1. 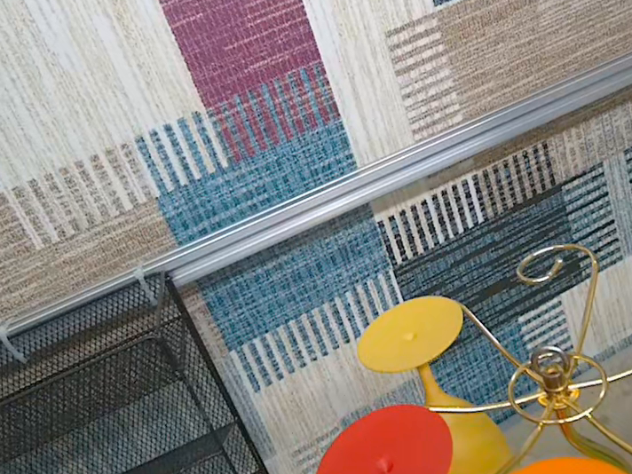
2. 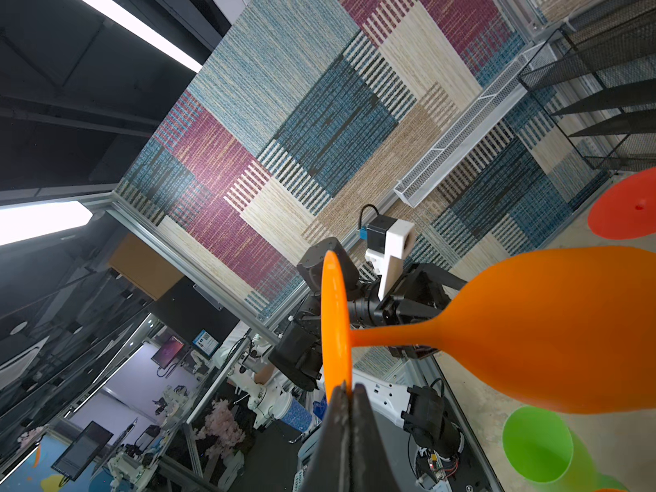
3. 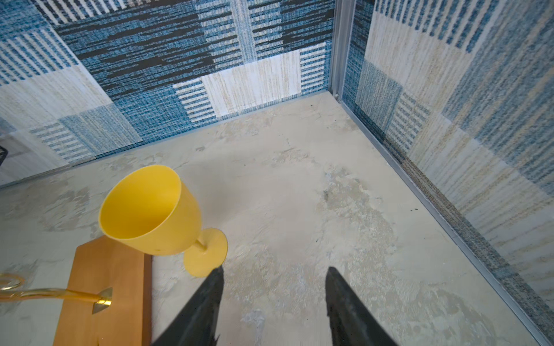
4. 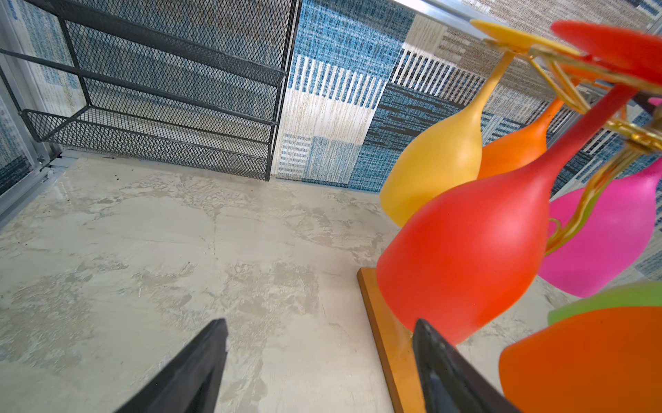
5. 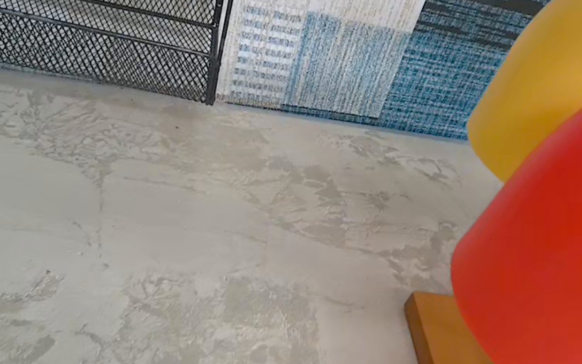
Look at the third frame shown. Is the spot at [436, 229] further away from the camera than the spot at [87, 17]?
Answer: No.
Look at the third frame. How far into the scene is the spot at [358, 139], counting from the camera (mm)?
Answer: 428 millimetres.
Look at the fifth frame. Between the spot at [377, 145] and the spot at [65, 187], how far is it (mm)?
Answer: 337 millimetres.
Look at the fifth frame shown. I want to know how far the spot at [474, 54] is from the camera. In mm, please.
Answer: 589 millimetres.
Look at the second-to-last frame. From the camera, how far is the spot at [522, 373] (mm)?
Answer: 141 millimetres.
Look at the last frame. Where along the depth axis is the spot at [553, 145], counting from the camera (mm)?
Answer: 153 millimetres.
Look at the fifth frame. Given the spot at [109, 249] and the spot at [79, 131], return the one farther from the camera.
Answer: The spot at [79, 131].
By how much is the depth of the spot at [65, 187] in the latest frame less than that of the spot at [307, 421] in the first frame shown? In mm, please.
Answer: 366 millimetres.
